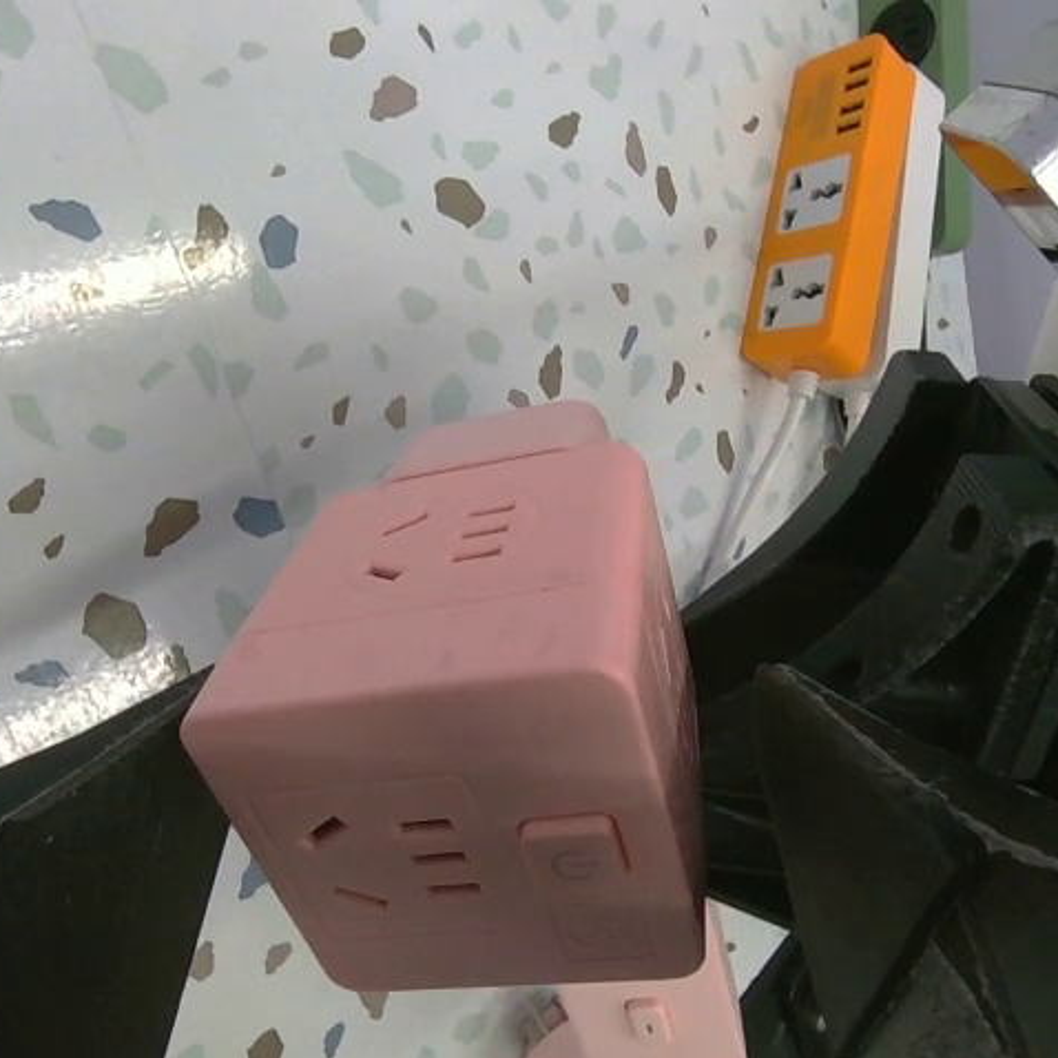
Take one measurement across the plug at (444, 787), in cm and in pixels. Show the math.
Physical size ≈ 8.9 cm
Endpoints: (410, 449), (464, 986)
Size in the image = sqrt((464 - 410)^2 + (986 - 449)^2) = 540 px
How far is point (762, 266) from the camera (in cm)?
41.3
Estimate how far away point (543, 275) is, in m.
0.325
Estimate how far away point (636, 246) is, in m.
0.358
